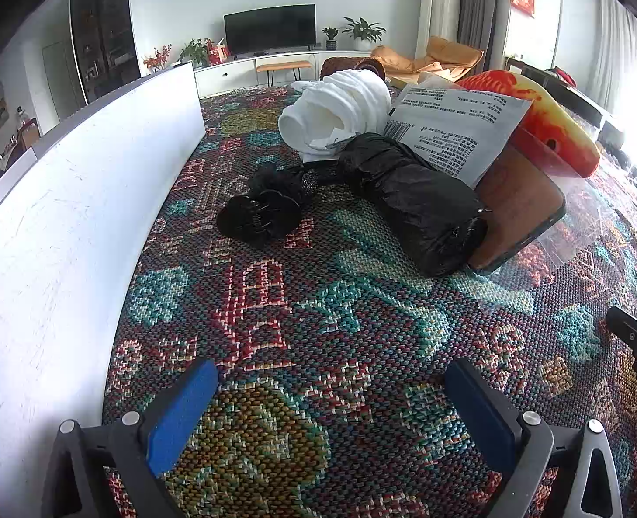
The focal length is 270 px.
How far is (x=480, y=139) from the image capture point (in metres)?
0.130

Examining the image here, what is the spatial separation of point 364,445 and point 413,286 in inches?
3.39

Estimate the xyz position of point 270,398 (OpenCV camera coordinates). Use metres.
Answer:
(-0.021, 0.060, 0.104)

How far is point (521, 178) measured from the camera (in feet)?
0.402

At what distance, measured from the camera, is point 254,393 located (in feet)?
0.347

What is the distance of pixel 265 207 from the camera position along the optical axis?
15.1 cm

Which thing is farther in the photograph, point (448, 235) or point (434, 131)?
point (434, 131)

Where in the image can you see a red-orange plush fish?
(540, 113)

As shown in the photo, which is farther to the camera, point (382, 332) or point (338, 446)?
point (382, 332)

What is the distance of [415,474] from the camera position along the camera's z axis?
0.078m

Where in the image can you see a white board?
[77, 192]

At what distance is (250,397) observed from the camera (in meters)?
0.104

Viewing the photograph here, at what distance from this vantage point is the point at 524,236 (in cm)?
11.7

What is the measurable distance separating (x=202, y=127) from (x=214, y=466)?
34.2cm

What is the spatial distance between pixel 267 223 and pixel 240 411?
0.102 metres

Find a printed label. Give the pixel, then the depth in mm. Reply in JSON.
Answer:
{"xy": [457, 122], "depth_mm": 146}

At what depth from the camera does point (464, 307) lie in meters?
0.131

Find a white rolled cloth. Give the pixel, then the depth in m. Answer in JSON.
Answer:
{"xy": [339, 107], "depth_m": 0.173}

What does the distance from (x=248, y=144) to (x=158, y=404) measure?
258 millimetres

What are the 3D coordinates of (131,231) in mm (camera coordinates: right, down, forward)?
(-129, -22, 153)

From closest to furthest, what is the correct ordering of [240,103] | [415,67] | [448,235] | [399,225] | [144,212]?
[448,235]
[399,225]
[144,212]
[240,103]
[415,67]
